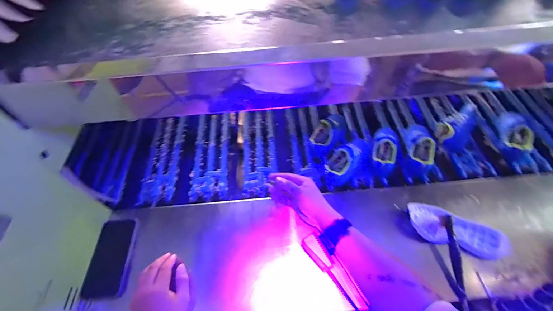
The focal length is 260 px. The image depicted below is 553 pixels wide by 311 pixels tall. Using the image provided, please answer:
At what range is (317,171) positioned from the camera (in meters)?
0.694

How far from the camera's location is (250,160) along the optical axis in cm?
73.5

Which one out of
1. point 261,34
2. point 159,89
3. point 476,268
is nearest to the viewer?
point 261,34

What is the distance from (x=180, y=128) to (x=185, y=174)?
0.540 feet

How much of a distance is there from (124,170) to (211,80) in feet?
1.180

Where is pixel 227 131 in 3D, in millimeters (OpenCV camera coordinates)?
(-149, -74, 785)

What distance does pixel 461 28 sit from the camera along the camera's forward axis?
424 millimetres

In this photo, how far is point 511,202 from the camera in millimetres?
588

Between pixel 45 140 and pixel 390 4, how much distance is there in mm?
666

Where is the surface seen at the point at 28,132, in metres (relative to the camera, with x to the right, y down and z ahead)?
(-0.414, -0.039, 0.431)

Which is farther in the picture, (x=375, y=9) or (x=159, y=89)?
(x=159, y=89)

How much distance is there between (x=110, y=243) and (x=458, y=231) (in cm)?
75.4

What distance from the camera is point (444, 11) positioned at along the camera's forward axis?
1.502 feet

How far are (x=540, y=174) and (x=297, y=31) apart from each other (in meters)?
0.697

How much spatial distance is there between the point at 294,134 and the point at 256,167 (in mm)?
153

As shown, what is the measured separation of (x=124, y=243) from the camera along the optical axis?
0.598 m

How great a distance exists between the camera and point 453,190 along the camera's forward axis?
0.605 metres

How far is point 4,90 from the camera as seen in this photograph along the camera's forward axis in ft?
1.273

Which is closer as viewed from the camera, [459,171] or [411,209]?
[411,209]

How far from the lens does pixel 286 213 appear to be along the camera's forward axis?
584 mm

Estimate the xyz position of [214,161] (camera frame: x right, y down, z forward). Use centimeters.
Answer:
(-17.8, 1.7, 74.3)

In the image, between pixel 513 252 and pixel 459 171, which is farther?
pixel 459 171

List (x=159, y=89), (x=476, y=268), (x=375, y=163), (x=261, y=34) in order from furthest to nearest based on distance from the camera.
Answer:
(x=159, y=89) > (x=375, y=163) > (x=476, y=268) > (x=261, y=34)
